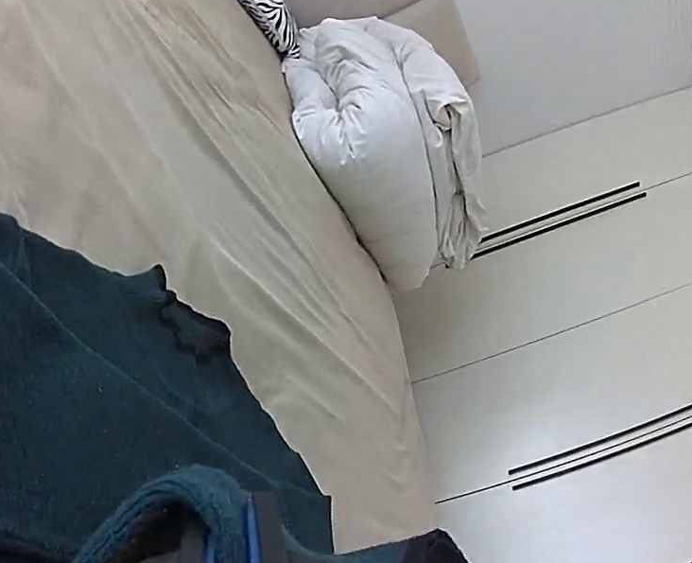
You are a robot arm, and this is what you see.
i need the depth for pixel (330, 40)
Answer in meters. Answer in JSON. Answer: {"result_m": 1.439}
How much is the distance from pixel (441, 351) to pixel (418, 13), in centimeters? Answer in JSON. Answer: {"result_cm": 129.6}
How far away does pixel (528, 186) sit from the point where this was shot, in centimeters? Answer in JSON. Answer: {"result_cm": 259.3}
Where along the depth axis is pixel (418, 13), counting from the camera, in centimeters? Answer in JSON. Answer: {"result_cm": 189.3}
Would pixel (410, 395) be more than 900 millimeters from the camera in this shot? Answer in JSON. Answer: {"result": true}
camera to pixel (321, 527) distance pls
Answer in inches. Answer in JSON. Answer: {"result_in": 21.6}
